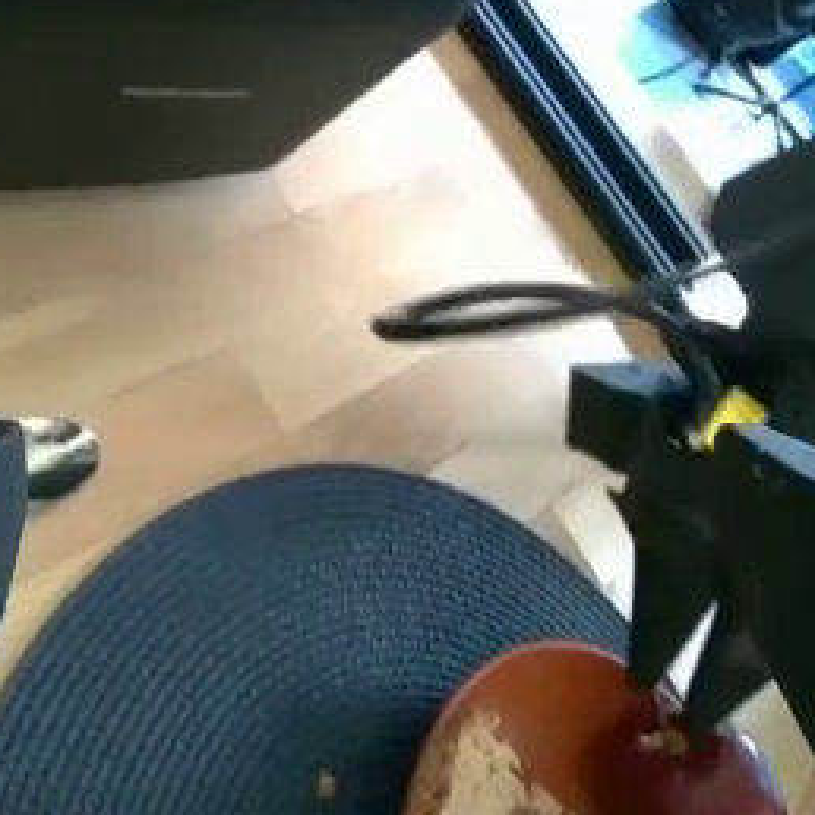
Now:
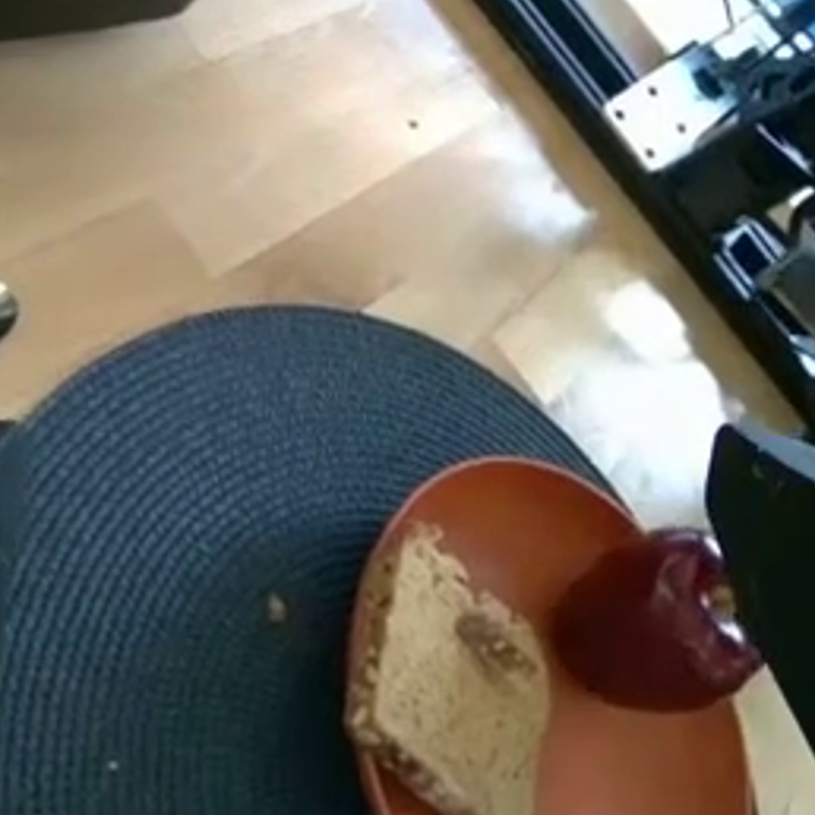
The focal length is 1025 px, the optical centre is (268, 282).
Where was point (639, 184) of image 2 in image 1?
[705, 360]
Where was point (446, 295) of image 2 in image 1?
[510, 464]
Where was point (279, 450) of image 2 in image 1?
[339, 615]
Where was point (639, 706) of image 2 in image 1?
out of view
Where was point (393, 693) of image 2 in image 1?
out of view
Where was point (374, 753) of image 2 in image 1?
out of view
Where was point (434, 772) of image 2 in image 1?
out of view
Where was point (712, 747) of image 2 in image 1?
out of view
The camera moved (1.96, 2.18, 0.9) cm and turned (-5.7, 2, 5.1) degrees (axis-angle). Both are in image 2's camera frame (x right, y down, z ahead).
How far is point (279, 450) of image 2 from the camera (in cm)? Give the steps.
In image 1: (339, 615)
Lens distortion: small
Corrected for the turn = (339, 615) rotated by (5.7, -2, -5.1) degrees = (326, 499)
Disparity in y = 499 - 450 = 49 px
Pixels from centre = 499 - 282 = 217 px
Depth = (focal length * move down - pixels from centre * move ahead) / disparity = (1025 * 2.18 - 217 * 0.9) / 49 = (2234.5 - 195.3) / 49 = 2039.2 / 49 = 41.6 cm
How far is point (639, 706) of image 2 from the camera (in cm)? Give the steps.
In image 1: out of view, so can't triangulate
Estimated depth: about 41.4 cm
